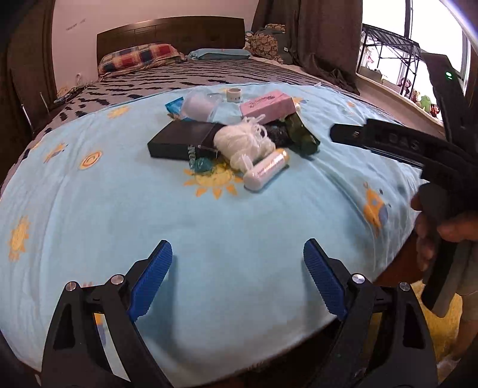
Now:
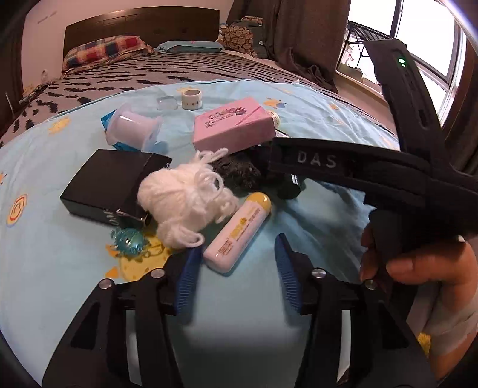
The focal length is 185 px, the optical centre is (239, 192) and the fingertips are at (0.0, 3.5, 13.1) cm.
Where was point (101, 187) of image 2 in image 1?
[182, 137]
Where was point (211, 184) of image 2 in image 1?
[259, 134]
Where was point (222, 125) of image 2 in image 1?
[260, 105]
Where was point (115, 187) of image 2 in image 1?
[194, 137]
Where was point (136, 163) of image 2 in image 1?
[206, 126]
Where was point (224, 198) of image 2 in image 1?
[267, 141]
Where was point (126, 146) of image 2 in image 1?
[192, 120]
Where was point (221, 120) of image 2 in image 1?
[259, 103]
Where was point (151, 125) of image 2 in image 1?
[214, 106]
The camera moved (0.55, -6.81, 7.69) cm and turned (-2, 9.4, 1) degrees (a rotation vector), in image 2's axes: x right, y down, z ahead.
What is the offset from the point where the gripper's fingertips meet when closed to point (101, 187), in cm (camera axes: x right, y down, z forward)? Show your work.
In image 1: (182, 137)
Lens distortion: too large to triangulate
Estimated depth ≈ 11.4 cm
Right of the camera ≈ -10.7 cm
Down from the camera ≈ -0.4 cm
From the fingertips = (right, down, depth) - fingertips = (-10.7, -0.4, 11.4) - (0.0, 3.5, 13.1) = (-10.7, -3.9, -1.7) cm
Is that point where the fingertips would close? no
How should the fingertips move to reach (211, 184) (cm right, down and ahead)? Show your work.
In image 1: (259, 134)
Lens distortion: too large to triangulate
Estimated depth ≈ 11.3 cm
Right of the camera = (x - centre x) * depth / focal length = (211 - 239) * 11.3 / 185 = -1.7 cm
Down from the camera = (y - centre y) * depth / focal length = (184 - 192) * 11.3 / 185 = -0.5 cm
From the fingertips = (right, down, depth) - fingertips = (-1.7, -0.5, 11.3) - (0.0, 3.5, 13.1) = (-1.7, -4.0, -1.8) cm
Is that point where the fingertips would close? no
